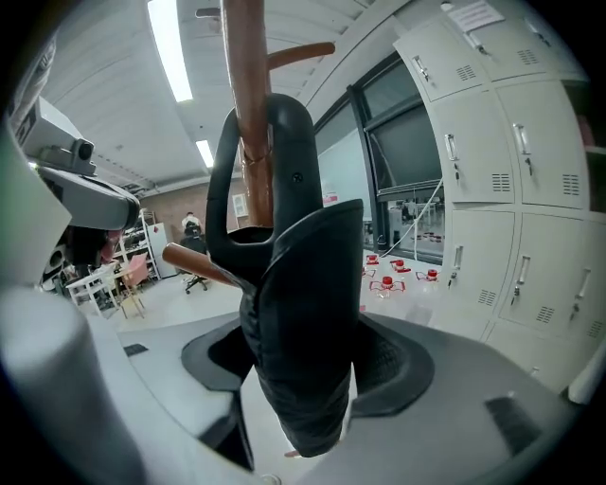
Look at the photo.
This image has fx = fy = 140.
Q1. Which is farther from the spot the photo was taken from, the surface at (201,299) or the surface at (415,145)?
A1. the surface at (201,299)

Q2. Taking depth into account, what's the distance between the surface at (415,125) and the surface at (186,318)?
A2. 3.33 meters

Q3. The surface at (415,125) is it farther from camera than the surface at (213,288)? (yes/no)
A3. no

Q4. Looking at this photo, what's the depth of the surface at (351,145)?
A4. 1.73 meters

